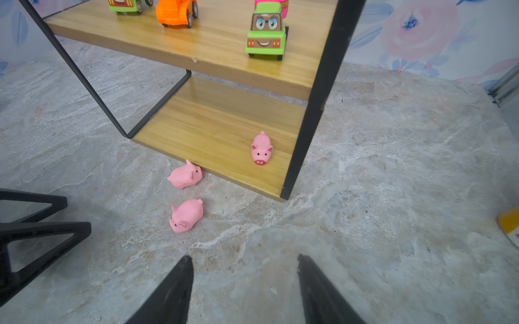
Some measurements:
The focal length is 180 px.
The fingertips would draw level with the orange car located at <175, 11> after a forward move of 0.144 m.
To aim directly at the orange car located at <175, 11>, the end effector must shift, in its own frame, up.
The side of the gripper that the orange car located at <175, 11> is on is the left.
